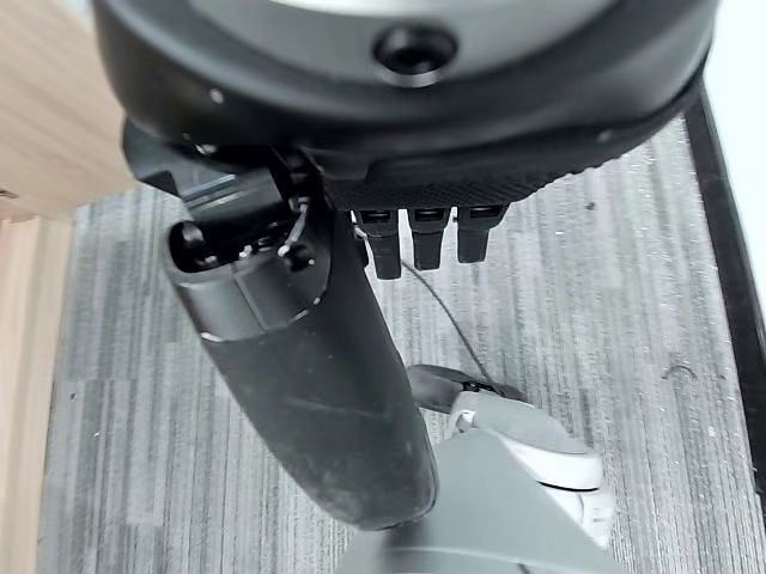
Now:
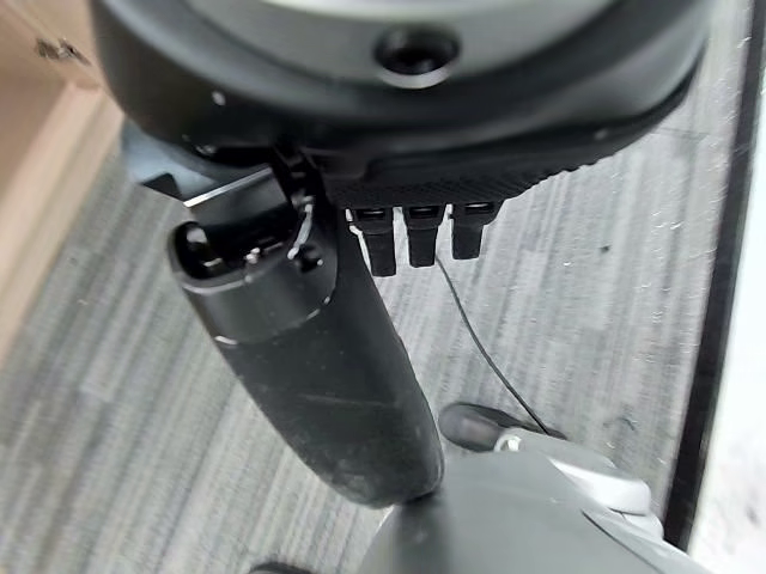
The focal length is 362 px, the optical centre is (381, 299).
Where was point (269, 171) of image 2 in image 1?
on the gripper
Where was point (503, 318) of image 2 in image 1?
[518, 308]
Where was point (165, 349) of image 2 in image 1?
[192, 458]
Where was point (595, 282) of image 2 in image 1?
[594, 242]
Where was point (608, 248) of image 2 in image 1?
[593, 204]
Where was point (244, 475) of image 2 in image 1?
[318, 560]
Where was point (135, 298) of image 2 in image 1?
[144, 416]
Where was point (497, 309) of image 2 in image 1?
[509, 301]
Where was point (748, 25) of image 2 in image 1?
out of view
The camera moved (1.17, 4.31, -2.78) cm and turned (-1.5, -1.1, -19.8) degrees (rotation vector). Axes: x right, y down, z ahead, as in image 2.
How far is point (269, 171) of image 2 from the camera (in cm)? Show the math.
Same point in image 1: it moves with the camera, so can't triangulate
Estimated depth ≈ 6.4 cm
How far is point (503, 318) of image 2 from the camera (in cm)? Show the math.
Same point in image 1: (518, 308)
Lens distortion: small
Corrected for the turn = (518, 308) rotated by (1.5, 1.1, 19.8) degrees = (516, 346)
Disparity in y = 346 − 318 = 28 px
Pixels from centre = 346 − 299 = 47 px
Depth = (focal length × move down − pixels from centre × move ahead) / disparity = (362 × 4.31 − 47 × (-2.78)) / 28 = (1560.22 − (-130.66)) / 28 = 1690.88 / 28 = 60.4 cm
